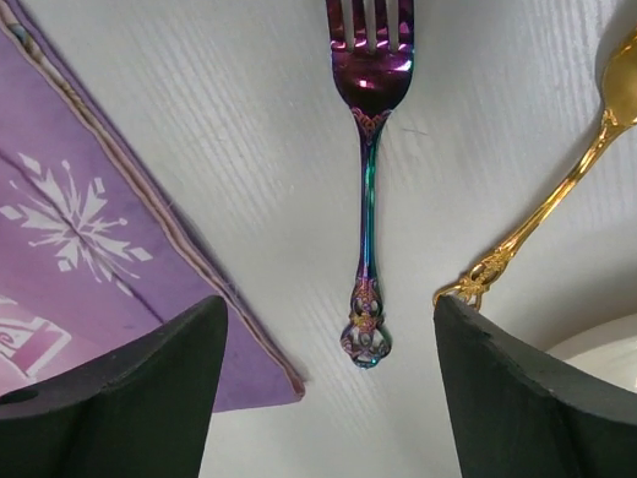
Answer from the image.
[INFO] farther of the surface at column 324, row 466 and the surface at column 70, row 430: the surface at column 324, row 466
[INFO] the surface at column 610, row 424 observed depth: 54 mm
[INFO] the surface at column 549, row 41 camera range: 138 mm
